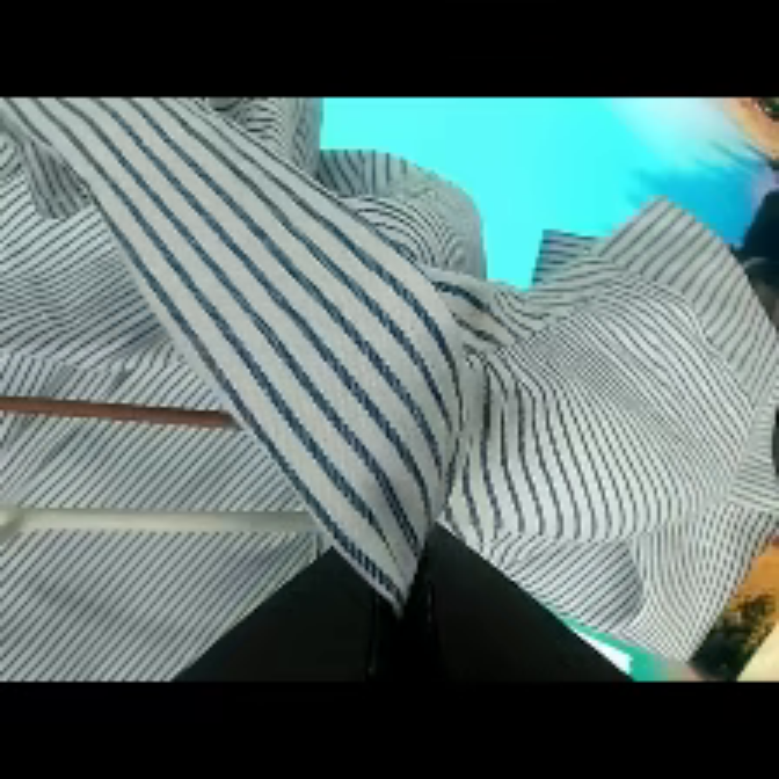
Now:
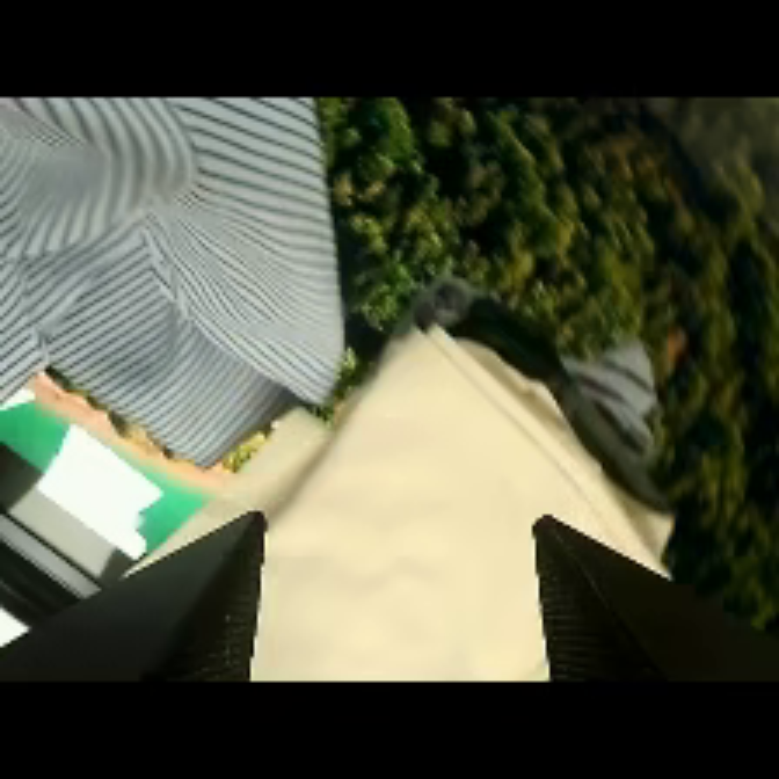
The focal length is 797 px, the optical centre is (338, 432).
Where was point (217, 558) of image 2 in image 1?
on the gripper
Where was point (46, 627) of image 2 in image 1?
on the gripper
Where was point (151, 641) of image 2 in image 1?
on the gripper
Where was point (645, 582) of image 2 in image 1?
on the gripper
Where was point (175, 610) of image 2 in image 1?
on the gripper
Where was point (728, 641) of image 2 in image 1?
on the gripper
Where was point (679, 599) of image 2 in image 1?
on the gripper
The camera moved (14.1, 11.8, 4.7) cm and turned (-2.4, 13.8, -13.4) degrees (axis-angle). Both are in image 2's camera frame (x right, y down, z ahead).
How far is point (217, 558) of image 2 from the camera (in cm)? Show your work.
Same point in image 1: it moves with the camera, so can't triangulate
Estimated depth ≈ 14.8 cm
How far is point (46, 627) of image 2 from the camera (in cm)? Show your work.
Same point in image 1: it moves with the camera, so can't triangulate
Estimated depth ≈ 11.7 cm
